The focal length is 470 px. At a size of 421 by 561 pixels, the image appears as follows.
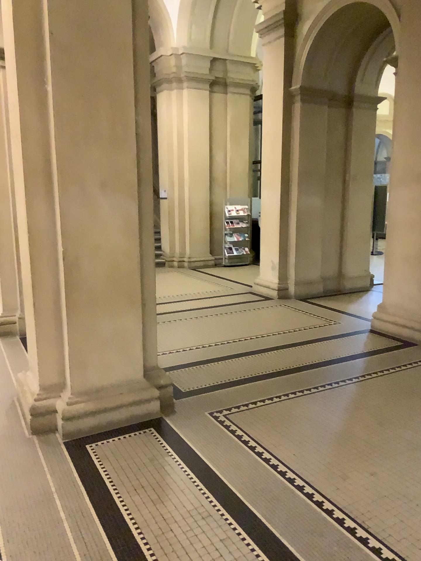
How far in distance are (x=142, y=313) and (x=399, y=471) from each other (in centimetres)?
199

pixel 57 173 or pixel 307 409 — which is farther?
pixel 307 409

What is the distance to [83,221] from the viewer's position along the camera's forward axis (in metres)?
3.13

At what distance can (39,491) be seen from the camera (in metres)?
2.60

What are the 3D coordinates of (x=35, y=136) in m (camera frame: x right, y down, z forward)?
(-1.17, -0.93, 3.13)

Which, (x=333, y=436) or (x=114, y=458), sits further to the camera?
(x=333, y=436)

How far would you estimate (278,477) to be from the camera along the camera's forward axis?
2.70m

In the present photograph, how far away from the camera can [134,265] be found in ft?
11.1

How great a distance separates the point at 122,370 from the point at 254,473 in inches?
48.9

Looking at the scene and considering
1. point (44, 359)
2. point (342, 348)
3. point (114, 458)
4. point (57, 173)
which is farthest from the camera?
point (342, 348)

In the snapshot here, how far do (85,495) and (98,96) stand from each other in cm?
244

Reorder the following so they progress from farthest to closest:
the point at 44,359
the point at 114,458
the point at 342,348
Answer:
the point at 342,348 > the point at 44,359 > the point at 114,458

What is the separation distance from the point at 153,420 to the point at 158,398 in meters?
0.19

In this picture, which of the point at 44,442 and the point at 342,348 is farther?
the point at 342,348

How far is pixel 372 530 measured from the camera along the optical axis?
2.28m

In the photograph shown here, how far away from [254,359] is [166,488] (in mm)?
2170

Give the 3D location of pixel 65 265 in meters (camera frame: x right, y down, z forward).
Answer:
(-0.98, -0.06, 3.16)

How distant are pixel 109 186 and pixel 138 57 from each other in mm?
897

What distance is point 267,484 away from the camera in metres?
2.64

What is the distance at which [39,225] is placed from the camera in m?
3.26

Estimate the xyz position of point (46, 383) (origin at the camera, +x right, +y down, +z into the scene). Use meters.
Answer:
(-1.18, 0.79, 3.36)

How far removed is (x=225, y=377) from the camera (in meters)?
4.21

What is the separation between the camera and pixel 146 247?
3.48 meters
